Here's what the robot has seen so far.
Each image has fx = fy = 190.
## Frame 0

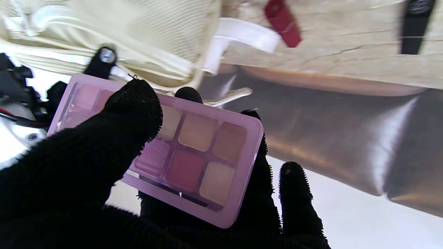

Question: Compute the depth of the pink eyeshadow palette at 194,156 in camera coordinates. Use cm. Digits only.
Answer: 10

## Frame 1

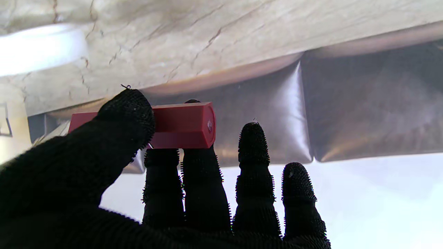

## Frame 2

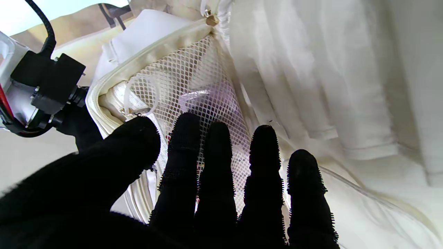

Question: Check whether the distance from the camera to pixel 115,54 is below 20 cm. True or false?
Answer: True.

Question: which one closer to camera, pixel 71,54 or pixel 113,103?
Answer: pixel 113,103

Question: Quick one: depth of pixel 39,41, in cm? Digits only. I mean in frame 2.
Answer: 72

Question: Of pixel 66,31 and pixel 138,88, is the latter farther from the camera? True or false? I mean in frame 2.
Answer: False.

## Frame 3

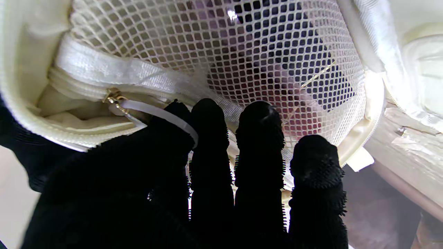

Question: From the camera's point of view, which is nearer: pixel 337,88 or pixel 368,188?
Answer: pixel 337,88

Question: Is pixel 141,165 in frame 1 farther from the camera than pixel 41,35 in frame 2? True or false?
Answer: False.

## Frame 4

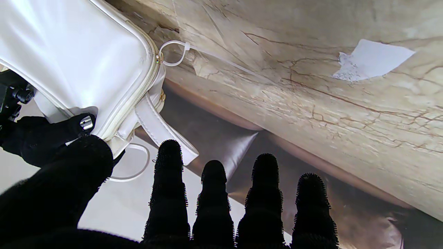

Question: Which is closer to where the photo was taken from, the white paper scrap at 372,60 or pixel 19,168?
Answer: white paper scrap at 372,60

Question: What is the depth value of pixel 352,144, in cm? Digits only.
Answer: 27

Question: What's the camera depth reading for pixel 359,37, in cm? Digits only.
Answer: 10

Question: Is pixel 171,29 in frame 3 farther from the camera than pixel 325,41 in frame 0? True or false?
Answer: False.

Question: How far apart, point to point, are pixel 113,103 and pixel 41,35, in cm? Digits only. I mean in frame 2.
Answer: 90

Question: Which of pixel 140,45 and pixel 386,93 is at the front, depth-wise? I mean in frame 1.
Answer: pixel 140,45

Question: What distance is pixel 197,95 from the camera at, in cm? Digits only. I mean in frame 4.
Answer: 62

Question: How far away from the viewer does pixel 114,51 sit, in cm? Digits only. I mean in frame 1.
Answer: 26

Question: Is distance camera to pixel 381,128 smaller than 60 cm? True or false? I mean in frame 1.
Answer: True.

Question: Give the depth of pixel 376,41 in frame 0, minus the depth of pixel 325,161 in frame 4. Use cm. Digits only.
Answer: -27

